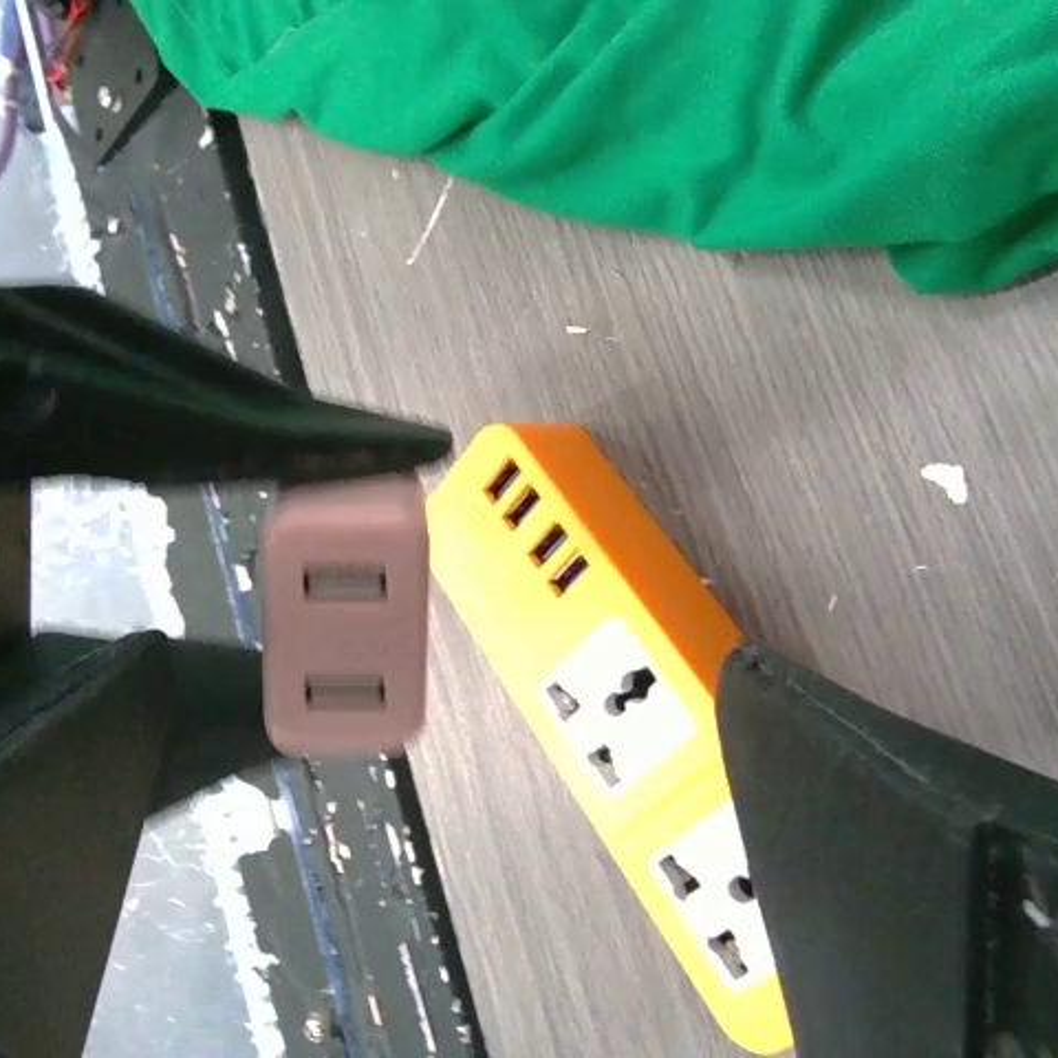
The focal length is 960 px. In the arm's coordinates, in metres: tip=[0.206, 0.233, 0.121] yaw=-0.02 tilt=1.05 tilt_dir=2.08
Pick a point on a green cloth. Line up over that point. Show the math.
Green cloth: pixel (1001, 137)
Spot straight below the gripper: (436, 656)
Gap right in the picture ≈ 0.065 m
Gap up in the picture ≈ 0.083 m
Picture right, in the arm's axes = (cos(yaw), sin(yaw)) = (cos(-0.02), sin(-0.02)) = (1.000, -0.020)
Picture up, in the arm's axes = (-sin(yaw), cos(yaw)) = (0.020, 1.000)
Move = gap right × picture right + gap up × picture up = 0.065 × (1.000, -0.020) + 0.083 × (0.020, 1.000) = (0.067, 0.082) m
New position = tip + move = (0.206, 0.233) + (0.067, 0.082) = (0.273, 0.315) m
Distance to move = √(0.067² + 0.082²) = 0.106 m
Lined up before the move (within 0.02 m)? 0.106 ≥ 0.02, so no
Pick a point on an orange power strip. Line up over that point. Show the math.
Orange power strip: pixel (607, 633)
Spot straight below the gripper: (436, 656)
Gap right in the picture ≈ -0.023 m (measured parallel to the ground, though from here the point appears right of the landing spot)
Gap up in the picture ≈ -0.005 m (measured parallel to the ground, though from here the point appears above the landing spot)
Picture right, in the arm's axes = (cos(yaw), sin(yaw)) = (cos(-0.02), sin(-0.02)) = (1.000, -0.020)
Picture up, in the arm's axes = (-sin(yaw), cos(yaw)) = (0.020, 1.000)
Move = gap right × picture right + gap up × picture up = -0.023 × (1.000, -0.020) + (-0.005) × (0.020, 1.000) = (-0.023, -0.005) m
New position = tip + move = (0.206, 0.233) + (-0.023, -0.005) = (0.183, 0.228) m
Distance to move = √((-0.023)² + (-0.005)²) = 0.024 m
Lined up before the move (within 0.02 m)? 0.024 ≥ 0.02, so no
